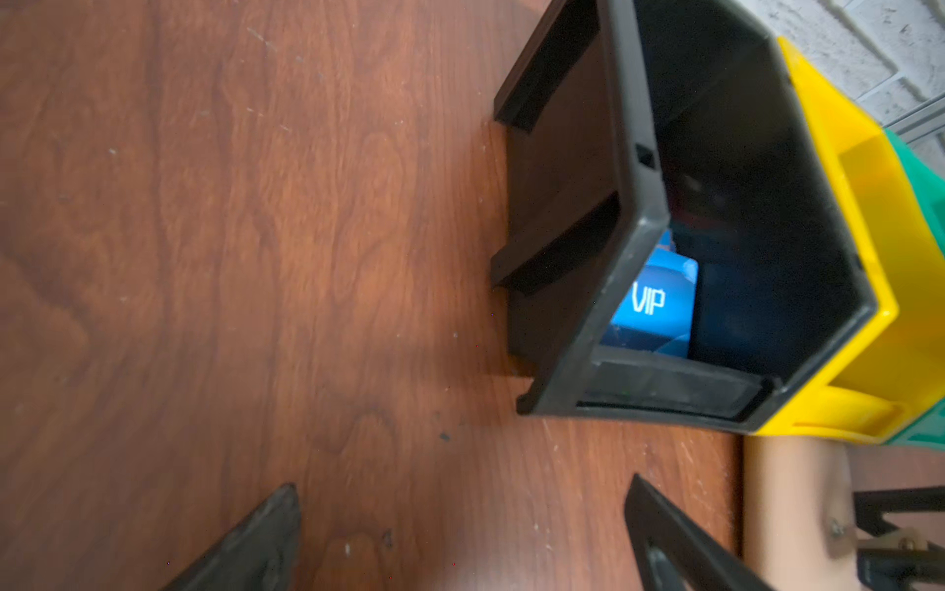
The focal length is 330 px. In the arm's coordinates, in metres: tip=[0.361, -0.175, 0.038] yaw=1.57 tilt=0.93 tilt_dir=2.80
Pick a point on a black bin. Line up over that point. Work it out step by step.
Black bin: pixel (635, 163)
Going straight down, the gripper lands at: (432, 480)
Offset right in the image ≈ 0.023 m
Offset up in the image ≈ 0.074 m
Image right, in the arm's axes = (cos(yaw), sin(yaw)) = (cos(1.57), sin(1.57)) = (0.001, 1.000)
Image up, in the arm's axes = (-sin(yaw), cos(yaw)) = (-1.000, 0.001)
Move = offset right * image right + offset up * image up = 0.023 * (0.001, 1.000) + 0.074 * (-1.000, 0.001) = (-0.074, 0.023) m
New position = tip + move = (0.361, -0.175) + (-0.074, 0.023) = (0.287, -0.152) m
Length of the move = sqrt((-0.074)^2 + 0.023^2) = 0.077 m
Already lined up (within 0.02 m)? 0.077 >= 0.02, so no
